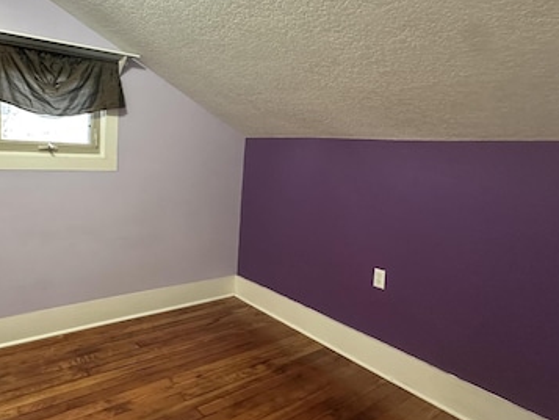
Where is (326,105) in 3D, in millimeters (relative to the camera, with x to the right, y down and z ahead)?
(242, -600, 2228)

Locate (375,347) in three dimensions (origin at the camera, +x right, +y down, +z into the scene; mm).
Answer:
(549, 831, 2542)

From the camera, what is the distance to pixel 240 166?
333 centimetres

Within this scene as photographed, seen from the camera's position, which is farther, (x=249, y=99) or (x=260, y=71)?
(x=249, y=99)

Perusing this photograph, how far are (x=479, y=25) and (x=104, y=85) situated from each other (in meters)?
2.04

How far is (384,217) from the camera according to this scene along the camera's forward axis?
8.20 ft

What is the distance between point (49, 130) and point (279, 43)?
1560 mm

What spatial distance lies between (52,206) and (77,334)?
874 millimetres

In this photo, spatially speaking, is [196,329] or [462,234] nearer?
[462,234]

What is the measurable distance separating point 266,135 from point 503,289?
184 centimetres

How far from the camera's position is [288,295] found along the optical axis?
3040 millimetres

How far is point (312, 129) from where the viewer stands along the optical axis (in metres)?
2.66

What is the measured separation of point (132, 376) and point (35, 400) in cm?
48

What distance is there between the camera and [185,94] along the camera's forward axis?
2772 millimetres

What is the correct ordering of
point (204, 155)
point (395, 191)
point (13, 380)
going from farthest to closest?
point (204, 155)
point (395, 191)
point (13, 380)

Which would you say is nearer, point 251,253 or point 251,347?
point 251,347

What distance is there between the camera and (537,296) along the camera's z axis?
1993mm

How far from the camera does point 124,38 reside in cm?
224

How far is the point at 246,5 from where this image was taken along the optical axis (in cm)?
160

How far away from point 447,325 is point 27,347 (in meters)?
2.45

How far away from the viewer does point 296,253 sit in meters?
2.97

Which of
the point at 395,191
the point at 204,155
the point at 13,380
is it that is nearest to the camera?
the point at 13,380

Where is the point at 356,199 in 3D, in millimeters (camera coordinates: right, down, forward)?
(467, -77, 2627)
